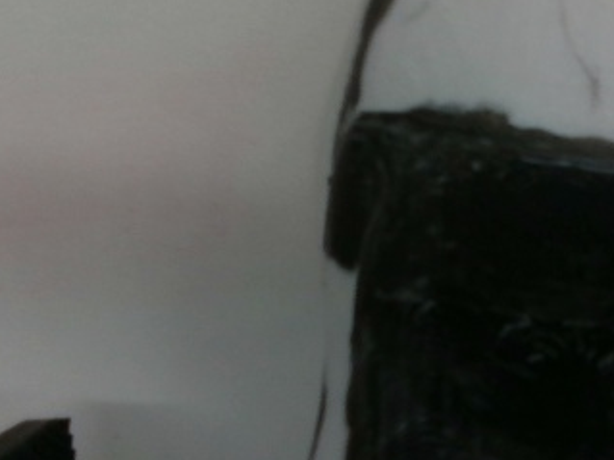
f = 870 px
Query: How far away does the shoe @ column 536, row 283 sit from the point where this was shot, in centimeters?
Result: 8.0 cm.
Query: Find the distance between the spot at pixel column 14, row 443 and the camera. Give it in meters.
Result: 0.109 m.
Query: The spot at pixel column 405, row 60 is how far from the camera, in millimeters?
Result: 89 mm.
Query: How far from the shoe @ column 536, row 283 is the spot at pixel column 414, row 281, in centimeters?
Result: 1.1 cm.
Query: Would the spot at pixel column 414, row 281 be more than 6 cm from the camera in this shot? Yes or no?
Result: Yes.
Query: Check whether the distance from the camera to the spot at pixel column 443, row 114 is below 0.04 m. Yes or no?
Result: No.
